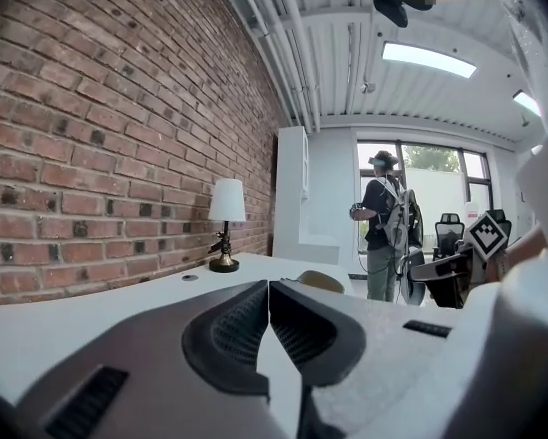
<question>camera to point x=135, y=221 distance pls
Measure in feet. Return JSON.</question>
<answer>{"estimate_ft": 1.1}</answer>
<question>What's the additional depth of point x=367, y=106 compared with point x=251, y=83? Measure in feet. Return JSON.</question>
<answer>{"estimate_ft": 3.4}</answer>
<question>Given point x=286, y=125 and point x=262, y=106, return the one farther from the camera. Return JSON.</question>
<answer>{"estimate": "point x=286, y=125"}</answer>
<question>Point x=297, y=88 — depth? Measure in feet. Return JSON.</question>
<answer>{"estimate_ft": 4.5}</answer>
<question>What depth does the camera see point x=352, y=255 at? Measure in feet. Return JSON.</question>
<answer>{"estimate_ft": 7.5}</answer>
<question>Compute the norm of the vector from point x=352, y=255 to point x=262, y=106. Measure in feet. Return JSON.</question>
<answer>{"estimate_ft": 7.8}</answer>
